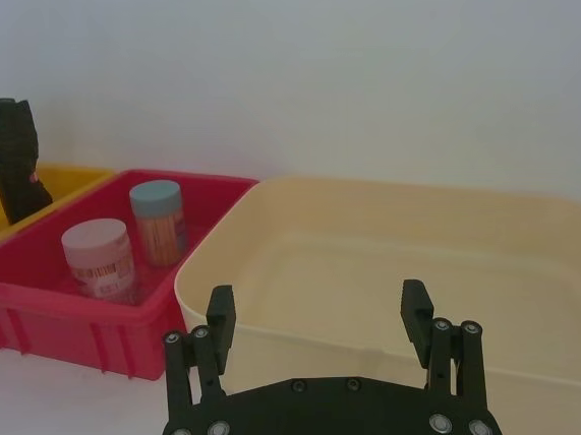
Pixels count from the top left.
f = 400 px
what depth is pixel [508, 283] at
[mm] 406
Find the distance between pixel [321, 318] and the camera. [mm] 366
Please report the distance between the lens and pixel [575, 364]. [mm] 314
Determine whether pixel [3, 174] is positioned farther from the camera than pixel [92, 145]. No.
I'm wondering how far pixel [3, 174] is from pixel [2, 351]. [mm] 203
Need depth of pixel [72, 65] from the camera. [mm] 479
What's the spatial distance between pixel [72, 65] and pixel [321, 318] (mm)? 414
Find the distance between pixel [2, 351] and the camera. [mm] 335
